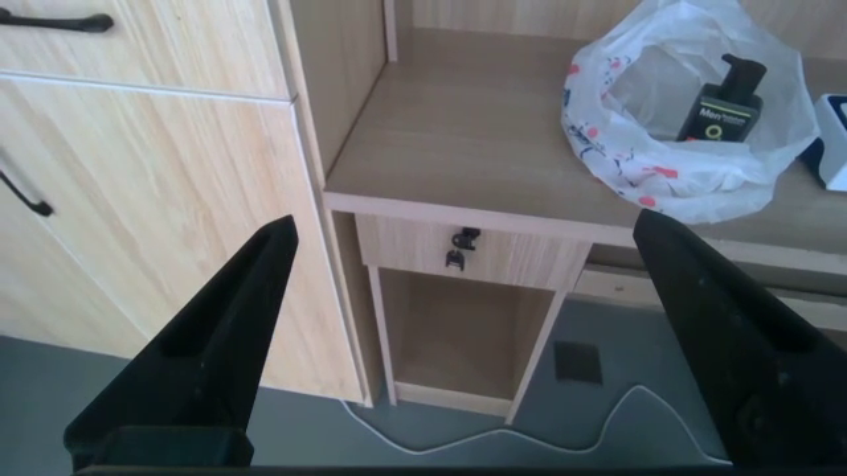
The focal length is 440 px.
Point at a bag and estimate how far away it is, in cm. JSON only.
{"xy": [663, 159], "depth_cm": 44.7}
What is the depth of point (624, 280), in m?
0.54
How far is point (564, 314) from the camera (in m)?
1.14
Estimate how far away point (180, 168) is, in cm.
49.3
